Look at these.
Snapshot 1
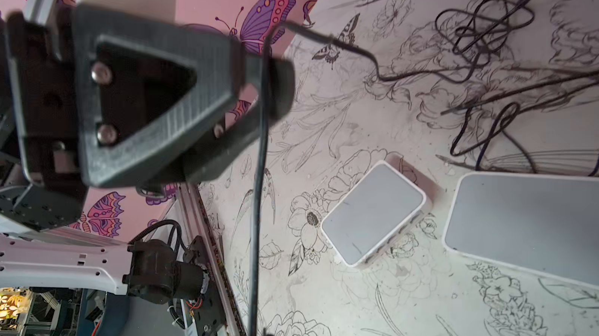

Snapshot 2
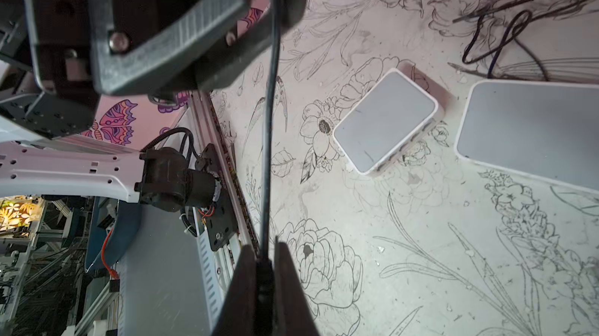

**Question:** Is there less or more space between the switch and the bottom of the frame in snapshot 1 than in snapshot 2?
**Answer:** less

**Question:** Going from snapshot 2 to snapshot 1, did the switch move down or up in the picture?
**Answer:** down

